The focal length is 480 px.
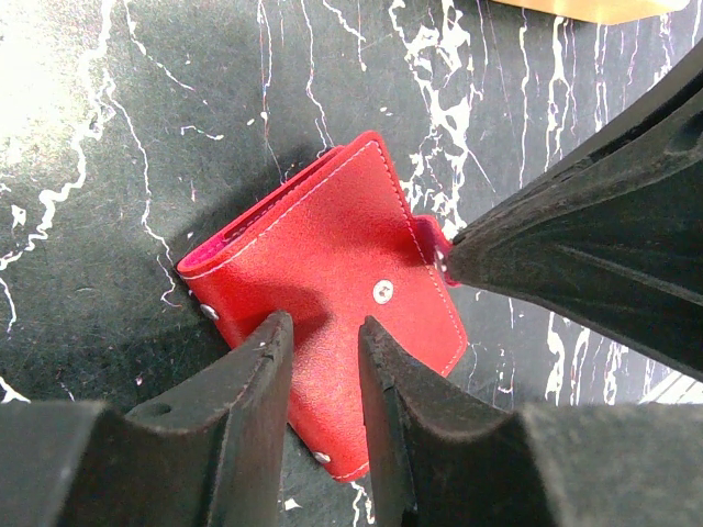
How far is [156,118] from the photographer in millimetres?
127

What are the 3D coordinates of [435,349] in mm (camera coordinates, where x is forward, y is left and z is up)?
(191, -33, -35)

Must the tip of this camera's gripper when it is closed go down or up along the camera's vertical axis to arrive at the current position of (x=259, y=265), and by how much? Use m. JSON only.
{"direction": "up", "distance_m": 0.019}

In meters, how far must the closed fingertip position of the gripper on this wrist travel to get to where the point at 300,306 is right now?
0.009

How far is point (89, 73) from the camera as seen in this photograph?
0.376 feet

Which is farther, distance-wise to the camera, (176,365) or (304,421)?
(304,421)

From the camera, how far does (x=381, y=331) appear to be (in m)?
0.13

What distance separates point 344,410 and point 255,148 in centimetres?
9.5

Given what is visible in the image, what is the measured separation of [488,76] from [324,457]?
18.4 cm

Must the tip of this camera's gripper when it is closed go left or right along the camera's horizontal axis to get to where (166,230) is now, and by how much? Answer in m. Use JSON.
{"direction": "left", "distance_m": 0.043}

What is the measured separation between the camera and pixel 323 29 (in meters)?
0.16

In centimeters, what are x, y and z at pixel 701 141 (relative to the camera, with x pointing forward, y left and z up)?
(8.4, -6.0, 2.1)

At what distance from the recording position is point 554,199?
0.12 m

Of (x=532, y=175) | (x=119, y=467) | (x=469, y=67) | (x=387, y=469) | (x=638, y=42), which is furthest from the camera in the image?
(x=638, y=42)

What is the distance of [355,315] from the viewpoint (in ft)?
0.54

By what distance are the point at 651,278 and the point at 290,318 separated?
0.10 m

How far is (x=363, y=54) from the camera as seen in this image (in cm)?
17.3

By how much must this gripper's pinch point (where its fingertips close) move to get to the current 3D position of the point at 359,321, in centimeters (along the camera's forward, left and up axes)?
(1.9, -1.2, -0.1)

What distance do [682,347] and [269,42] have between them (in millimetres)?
142

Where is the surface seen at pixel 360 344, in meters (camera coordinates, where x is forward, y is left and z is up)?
(0.131, -0.002, -0.022)

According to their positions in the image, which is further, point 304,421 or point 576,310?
point 304,421

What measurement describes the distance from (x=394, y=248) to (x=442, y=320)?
0.132 ft

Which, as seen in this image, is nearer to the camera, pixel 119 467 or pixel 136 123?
pixel 119 467

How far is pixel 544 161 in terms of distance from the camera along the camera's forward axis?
274mm

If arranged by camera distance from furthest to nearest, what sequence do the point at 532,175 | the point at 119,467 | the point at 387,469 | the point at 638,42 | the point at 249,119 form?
the point at 638,42 → the point at 532,175 → the point at 249,119 → the point at 387,469 → the point at 119,467

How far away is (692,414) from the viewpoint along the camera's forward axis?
34mm

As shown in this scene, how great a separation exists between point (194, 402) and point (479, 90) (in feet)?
0.65
